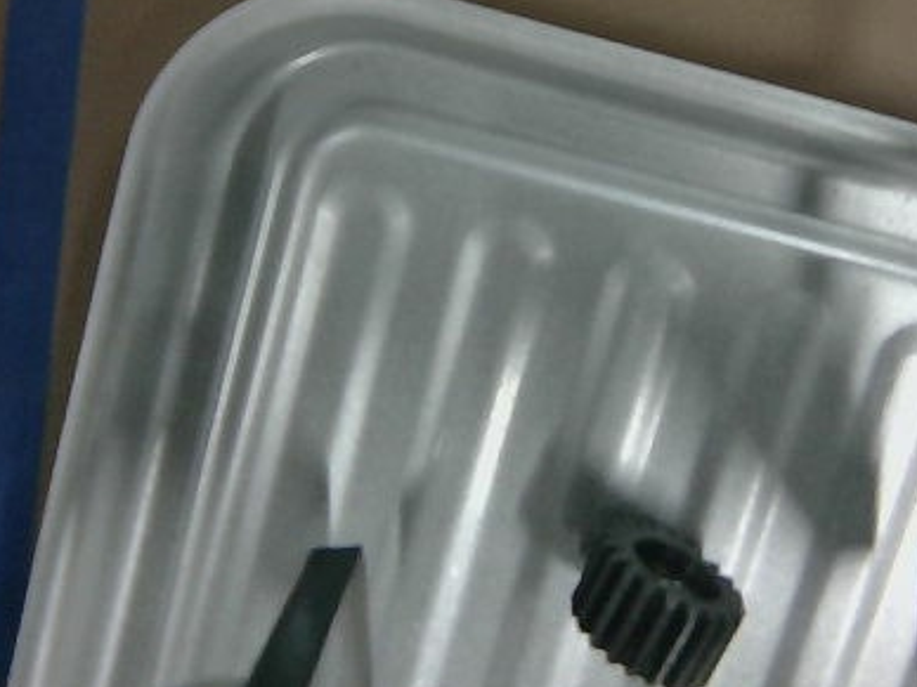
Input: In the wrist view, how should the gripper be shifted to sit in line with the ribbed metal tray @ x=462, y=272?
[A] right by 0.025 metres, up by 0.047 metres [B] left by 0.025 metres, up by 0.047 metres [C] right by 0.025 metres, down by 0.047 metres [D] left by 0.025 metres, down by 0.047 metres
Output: [B]
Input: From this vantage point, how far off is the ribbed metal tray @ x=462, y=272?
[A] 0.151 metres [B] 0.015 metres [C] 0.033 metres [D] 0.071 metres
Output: [A]
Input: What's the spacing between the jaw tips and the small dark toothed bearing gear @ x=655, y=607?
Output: 0.021 metres.
